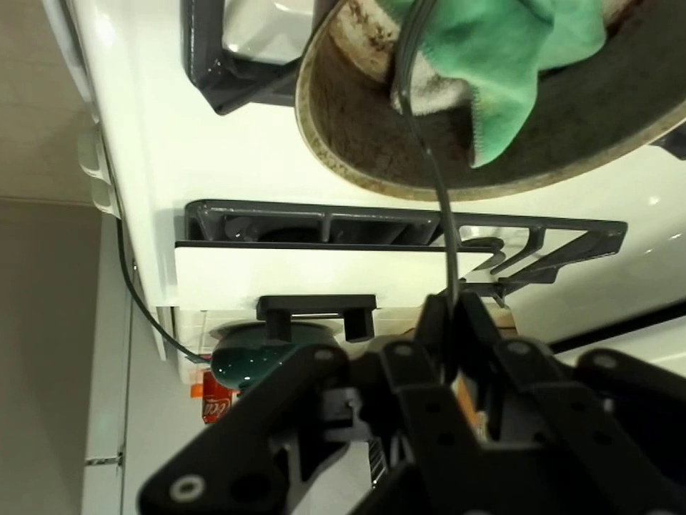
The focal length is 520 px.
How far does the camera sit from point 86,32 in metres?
0.260

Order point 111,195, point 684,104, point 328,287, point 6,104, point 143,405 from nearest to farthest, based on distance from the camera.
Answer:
1. point 684,104
2. point 111,195
3. point 328,287
4. point 143,405
5. point 6,104

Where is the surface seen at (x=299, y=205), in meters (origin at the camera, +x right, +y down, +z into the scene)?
(-0.037, -0.045, 0.455)

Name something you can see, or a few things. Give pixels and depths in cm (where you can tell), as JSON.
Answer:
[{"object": "rug", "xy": [498, 43]}, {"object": "burner grate", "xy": [204, 65], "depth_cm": 27.9}]

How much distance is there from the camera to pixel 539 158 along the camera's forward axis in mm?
262

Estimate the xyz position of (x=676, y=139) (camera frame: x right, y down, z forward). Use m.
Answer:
(0.244, -0.086, 0.378)

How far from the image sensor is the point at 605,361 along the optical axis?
116 mm

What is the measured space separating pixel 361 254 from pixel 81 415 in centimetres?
195.1

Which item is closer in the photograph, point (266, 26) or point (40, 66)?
point (266, 26)

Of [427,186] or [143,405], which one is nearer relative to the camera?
[427,186]

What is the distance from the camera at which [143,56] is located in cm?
27.9

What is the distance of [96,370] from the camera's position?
54.51 inches

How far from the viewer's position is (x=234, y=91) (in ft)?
0.921

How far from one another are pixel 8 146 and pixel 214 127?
1874 millimetres

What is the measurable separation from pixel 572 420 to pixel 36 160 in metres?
2.218

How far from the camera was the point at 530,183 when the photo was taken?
0.857 ft

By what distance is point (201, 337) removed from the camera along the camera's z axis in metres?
0.878

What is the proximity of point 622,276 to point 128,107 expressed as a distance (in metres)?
0.625
